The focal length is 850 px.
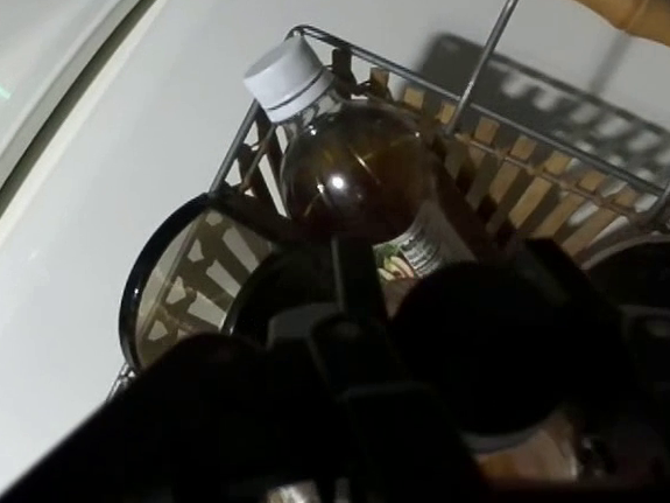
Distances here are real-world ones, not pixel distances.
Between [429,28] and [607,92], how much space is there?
0.334ft

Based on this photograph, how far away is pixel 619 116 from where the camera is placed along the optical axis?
462mm

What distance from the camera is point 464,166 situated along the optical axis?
0.376 m

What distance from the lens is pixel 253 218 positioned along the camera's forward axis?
329 mm

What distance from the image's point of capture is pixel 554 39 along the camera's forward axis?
0.462 metres

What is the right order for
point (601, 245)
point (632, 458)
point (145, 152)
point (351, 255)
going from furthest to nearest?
point (145, 152), point (601, 245), point (351, 255), point (632, 458)

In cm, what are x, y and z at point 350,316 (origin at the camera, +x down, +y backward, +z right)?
(1.0, -13.1, 0.2)

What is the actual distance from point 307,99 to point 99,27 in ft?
0.644

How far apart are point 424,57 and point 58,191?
8.33 inches

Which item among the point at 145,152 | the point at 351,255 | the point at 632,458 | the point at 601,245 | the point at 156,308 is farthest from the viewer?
the point at 145,152

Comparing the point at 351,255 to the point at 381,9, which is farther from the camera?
the point at 381,9

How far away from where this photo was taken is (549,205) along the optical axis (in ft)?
1.267

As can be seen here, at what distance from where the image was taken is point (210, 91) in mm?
457

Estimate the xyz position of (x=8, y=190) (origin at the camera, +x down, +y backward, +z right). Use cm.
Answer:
(-3.4, -47.5, -18.5)

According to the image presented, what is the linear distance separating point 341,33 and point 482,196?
0.134 m

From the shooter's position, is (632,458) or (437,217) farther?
(437,217)

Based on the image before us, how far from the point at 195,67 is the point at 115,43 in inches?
2.08

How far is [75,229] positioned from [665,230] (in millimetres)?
291

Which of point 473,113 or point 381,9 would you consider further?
point 381,9

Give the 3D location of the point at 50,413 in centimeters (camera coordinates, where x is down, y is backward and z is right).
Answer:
(8.3, -44.3, -14.7)

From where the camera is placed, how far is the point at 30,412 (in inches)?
17.45

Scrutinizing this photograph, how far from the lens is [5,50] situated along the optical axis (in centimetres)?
49.8

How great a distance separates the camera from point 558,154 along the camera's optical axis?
0.359 metres
